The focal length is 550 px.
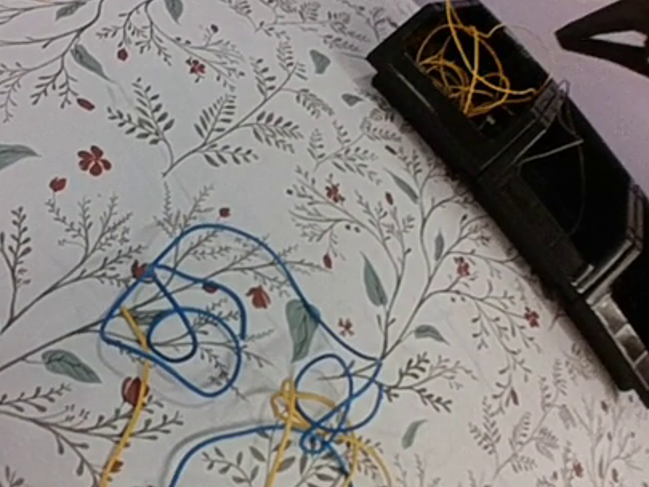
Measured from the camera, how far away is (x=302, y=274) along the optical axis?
27.5 centimetres

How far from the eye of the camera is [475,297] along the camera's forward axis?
35.4cm

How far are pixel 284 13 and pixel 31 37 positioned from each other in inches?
8.59

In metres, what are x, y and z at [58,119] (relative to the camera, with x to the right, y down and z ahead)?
(-0.126, -0.060, 0.235)

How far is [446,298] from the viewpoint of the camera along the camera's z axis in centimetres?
33.5

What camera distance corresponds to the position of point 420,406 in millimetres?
275

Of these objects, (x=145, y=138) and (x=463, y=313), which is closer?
(x=145, y=138)

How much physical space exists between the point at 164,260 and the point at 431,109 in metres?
0.241

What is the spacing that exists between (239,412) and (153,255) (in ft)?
0.253

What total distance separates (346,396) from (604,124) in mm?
510

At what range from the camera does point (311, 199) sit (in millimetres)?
310

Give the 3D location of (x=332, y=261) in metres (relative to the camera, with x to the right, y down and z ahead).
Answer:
(0.004, 0.010, 0.293)

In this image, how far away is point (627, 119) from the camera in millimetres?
566

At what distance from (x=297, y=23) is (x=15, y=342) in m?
0.332

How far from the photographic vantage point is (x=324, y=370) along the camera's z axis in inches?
9.89

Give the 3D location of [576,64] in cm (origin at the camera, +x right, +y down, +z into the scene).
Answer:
(30.2, -20.8, 58.0)

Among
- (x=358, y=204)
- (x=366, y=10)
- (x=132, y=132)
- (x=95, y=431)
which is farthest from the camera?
(x=366, y=10)

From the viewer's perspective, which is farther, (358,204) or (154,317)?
(358,204)

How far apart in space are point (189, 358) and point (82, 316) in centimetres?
4.7

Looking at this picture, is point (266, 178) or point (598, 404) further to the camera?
point (598, 404)

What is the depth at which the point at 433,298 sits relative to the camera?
1.073 feet

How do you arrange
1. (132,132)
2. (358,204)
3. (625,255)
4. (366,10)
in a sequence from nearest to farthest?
(132,132) → (358,204) → (625,255) → (366,10)

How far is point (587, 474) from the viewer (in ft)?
1.090
